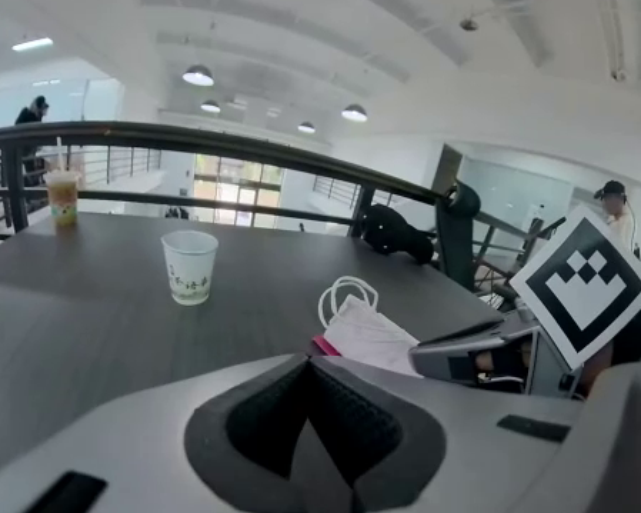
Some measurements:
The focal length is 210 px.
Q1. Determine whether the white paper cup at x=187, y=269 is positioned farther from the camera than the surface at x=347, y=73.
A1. no

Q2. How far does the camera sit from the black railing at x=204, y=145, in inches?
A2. 23.2in

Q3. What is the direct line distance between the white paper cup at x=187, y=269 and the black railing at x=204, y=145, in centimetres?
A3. 54.4cm

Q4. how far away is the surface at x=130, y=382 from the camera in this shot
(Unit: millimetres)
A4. 147mm

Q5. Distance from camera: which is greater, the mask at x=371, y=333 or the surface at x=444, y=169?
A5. the surface at x=444, y=169

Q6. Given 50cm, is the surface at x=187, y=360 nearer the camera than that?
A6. yes

